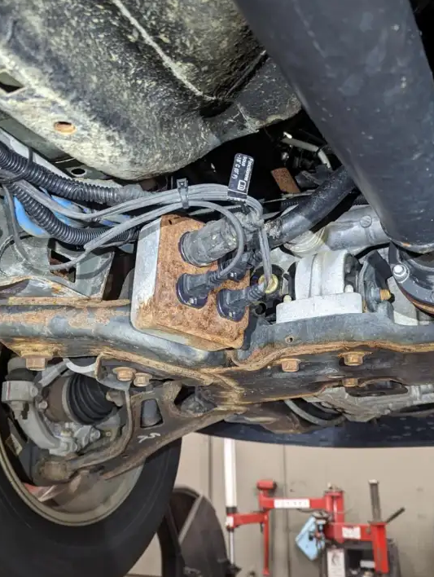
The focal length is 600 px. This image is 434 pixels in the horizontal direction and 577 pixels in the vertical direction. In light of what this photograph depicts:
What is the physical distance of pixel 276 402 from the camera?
138 cm

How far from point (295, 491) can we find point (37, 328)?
4210 millimetres

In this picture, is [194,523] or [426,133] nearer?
[426,133]

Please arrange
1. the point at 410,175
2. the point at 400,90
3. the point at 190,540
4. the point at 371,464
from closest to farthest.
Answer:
the point at 400,90
the point at 410,175
the point at 190,540
the point at 371,464

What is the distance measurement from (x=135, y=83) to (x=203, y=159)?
342 millimetres

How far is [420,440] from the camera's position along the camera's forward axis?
176 cm

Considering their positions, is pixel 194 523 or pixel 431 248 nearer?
pixel 431 248

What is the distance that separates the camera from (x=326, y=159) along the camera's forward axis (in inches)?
36.9

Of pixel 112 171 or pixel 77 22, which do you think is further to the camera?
pixel 112 171

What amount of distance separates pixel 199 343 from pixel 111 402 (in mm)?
565

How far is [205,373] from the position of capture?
3.35 ft

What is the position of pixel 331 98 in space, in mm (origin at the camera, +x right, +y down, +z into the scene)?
(80, -132, 428)

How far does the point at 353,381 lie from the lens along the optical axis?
1.04m

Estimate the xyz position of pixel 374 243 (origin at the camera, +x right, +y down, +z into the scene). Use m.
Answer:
(0.23, -0.07, 0.90)

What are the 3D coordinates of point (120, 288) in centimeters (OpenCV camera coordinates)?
(-18, 0, 111)

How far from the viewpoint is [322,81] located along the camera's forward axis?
41 centimetres

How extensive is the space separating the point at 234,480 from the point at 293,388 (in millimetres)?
4011

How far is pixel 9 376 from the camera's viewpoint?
126cm

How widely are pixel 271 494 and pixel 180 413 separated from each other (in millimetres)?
3800

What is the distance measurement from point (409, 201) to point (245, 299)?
0.36 metres

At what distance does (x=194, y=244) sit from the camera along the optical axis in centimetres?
83

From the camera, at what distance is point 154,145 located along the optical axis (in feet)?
2.28

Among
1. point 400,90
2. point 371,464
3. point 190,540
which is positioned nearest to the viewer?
point 400,90
